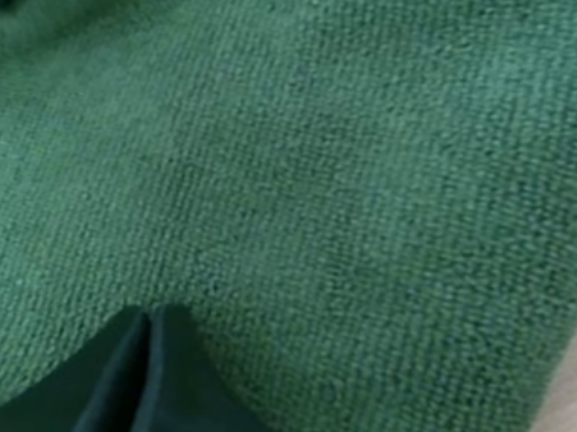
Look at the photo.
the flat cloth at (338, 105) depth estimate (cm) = 11.8
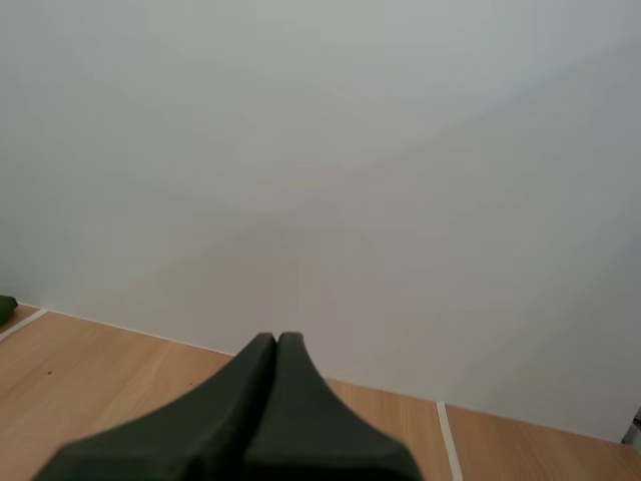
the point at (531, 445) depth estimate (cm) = 51.0
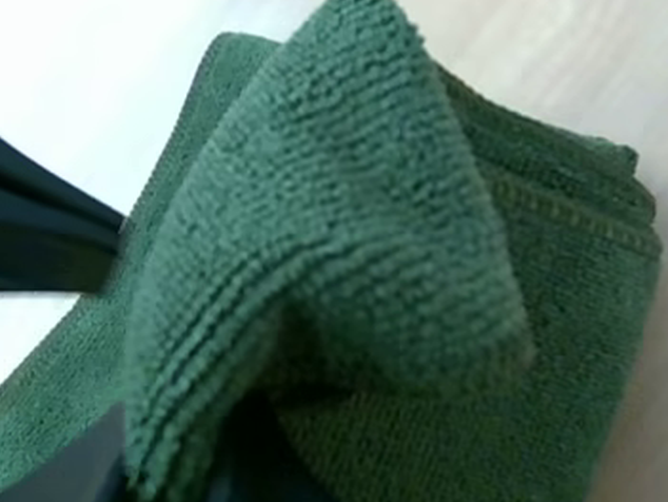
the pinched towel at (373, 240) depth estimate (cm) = 9.9
